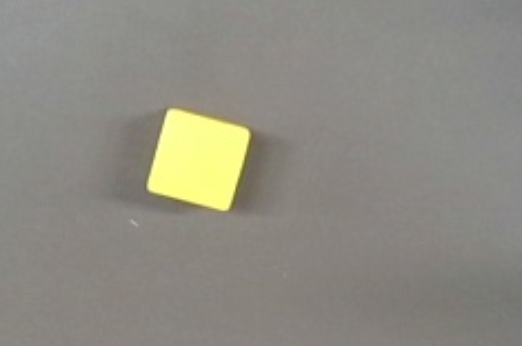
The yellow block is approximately 5.0 centimeters in width.
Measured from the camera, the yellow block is 49.7 centimeters away.
